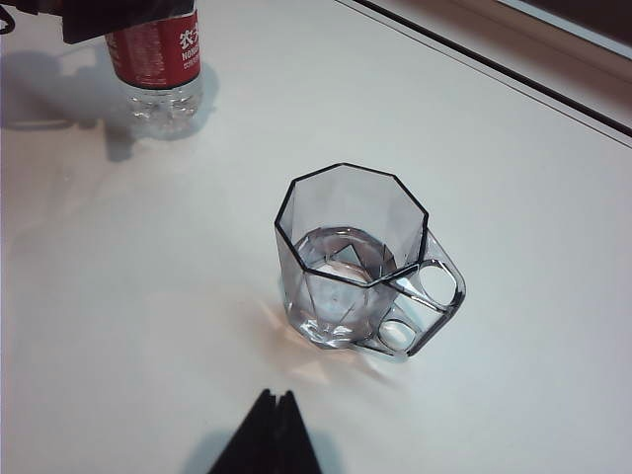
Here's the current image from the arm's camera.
Q1. Is the surface at (492, 130) nearer to the point the photo was taken from than the surface at (531, 428)? Answer yes or no.
A1. no

Q2. Which is more close to camera, the surface at (178, 150) or the surface at (86, 286)?
A2. the surface at (86, 286)

Q3. How far is the surface at (86, 286) from the surface at (399, 450)? Report lengths in centimeters. A rough figure will do.
A3. 23 centimeters

